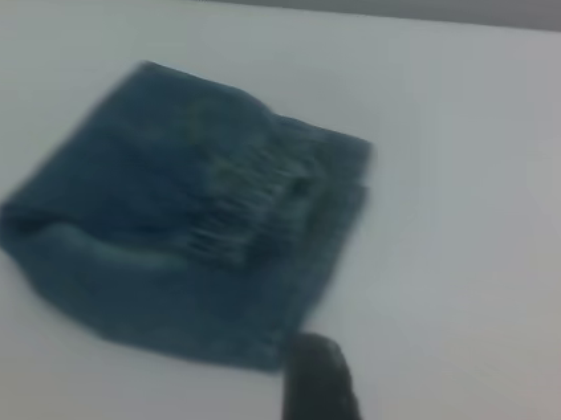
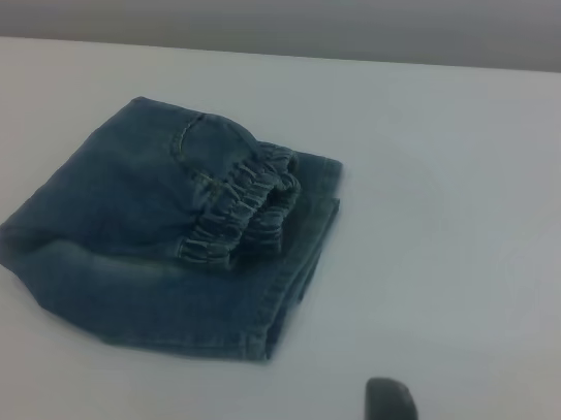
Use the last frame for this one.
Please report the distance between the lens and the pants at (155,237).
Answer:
529 mm
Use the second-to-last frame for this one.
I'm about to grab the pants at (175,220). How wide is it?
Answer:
249 mm
